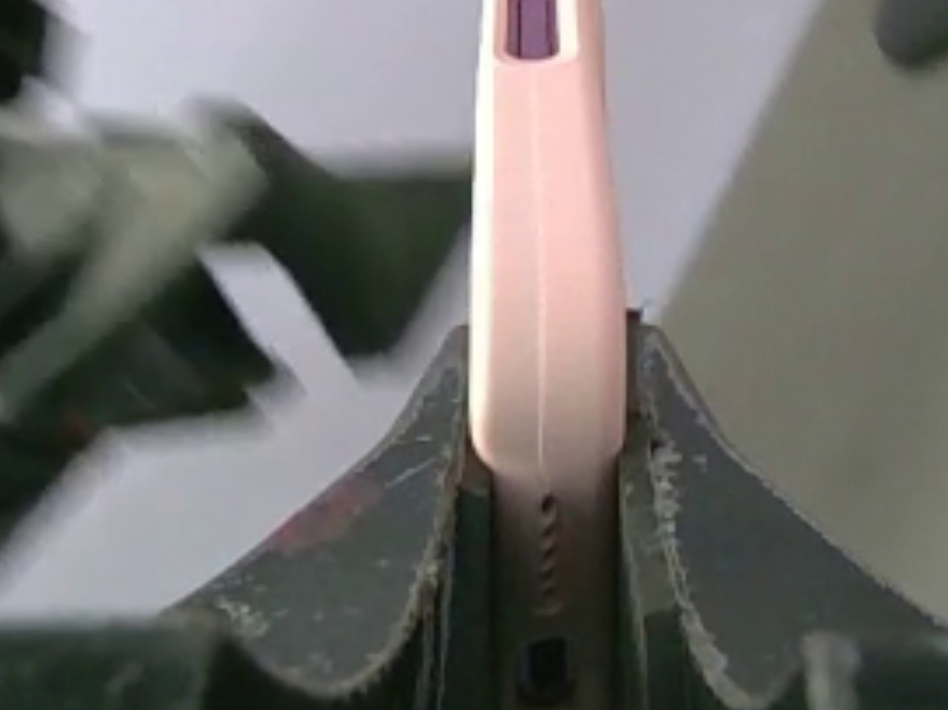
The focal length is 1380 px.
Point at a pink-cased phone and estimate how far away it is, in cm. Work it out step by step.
Location: (547, 389)
Edge pixels: (474, 321), (624, 321)
Apparent size = 624 - 474 = 150 px
Real size: about 1.2 cm
Distance = focal length * real size / apparent size = 1380 * 1.2 / 150 = 11.0 cm
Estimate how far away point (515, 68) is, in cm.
13.0
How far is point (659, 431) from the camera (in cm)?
10.9
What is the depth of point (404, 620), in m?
0.07
